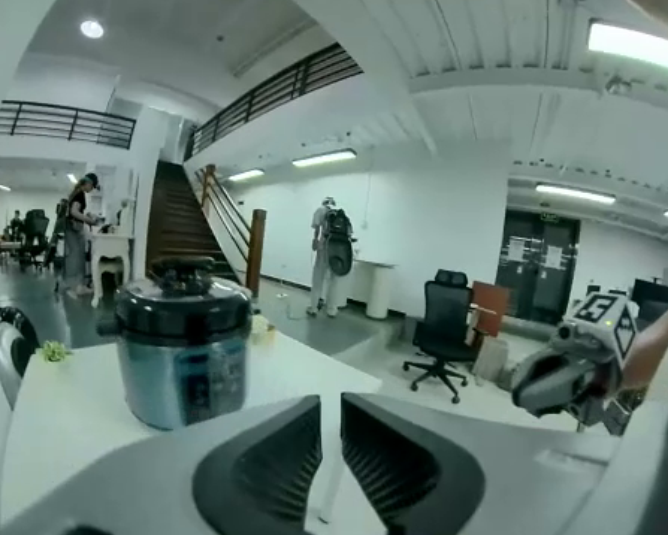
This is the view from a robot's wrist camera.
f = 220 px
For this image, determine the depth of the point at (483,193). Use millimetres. 2617 mm.
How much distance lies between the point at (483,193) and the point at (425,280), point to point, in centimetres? 140.1 cm.
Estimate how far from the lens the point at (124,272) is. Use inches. 76.5 in.
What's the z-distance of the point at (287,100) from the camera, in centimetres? 274.7 cm.
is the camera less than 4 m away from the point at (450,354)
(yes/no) Yes.
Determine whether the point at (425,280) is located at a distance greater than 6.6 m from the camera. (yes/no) No.
